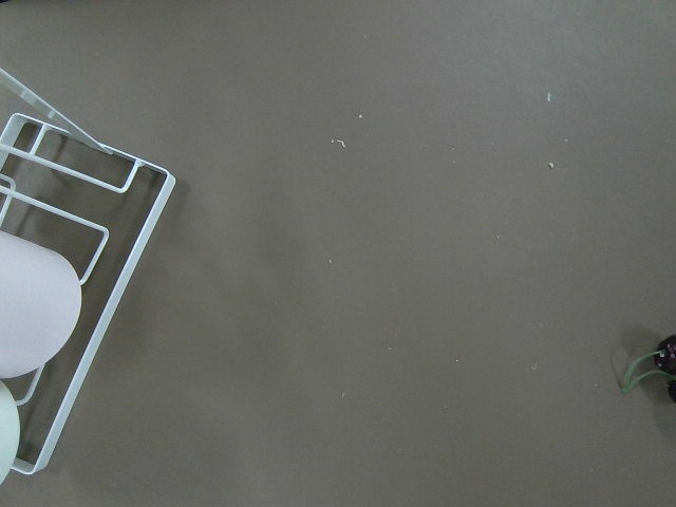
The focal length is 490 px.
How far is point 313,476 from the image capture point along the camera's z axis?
334 mm

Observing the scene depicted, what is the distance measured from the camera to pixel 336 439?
0.34 m

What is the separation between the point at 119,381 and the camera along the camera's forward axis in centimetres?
34.4

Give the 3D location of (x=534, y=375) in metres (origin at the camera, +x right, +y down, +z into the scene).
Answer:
(0.138, 0.084, 0.345)

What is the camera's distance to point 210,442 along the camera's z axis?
0.34m

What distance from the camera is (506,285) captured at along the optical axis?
1.165 ft

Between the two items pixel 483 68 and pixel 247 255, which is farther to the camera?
pixel 483 68

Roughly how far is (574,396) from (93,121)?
0.41 metres

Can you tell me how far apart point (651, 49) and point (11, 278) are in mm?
464

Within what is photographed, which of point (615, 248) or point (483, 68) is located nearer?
point (615, 248)

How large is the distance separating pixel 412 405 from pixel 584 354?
128 millimetres

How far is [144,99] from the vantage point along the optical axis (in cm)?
37.8

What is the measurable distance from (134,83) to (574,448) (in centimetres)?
41.8

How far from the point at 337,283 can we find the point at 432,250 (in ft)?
0.24

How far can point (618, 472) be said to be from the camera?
335mm

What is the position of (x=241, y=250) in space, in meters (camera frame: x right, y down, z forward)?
(-0.071, -0.004, 0.359)

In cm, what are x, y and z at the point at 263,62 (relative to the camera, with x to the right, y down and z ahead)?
(-5.8, -15.1, 38.3)

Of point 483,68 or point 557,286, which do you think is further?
point 483,68

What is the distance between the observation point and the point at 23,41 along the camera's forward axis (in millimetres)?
386

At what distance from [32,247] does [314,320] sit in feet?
0.59

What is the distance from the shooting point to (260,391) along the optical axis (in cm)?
34.3
